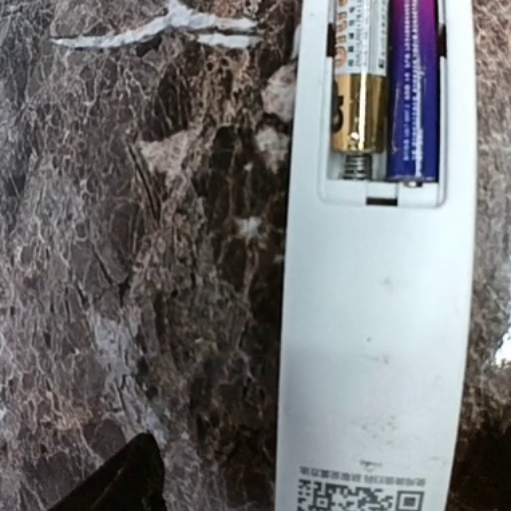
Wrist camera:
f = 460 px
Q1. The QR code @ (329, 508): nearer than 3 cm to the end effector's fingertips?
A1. yes

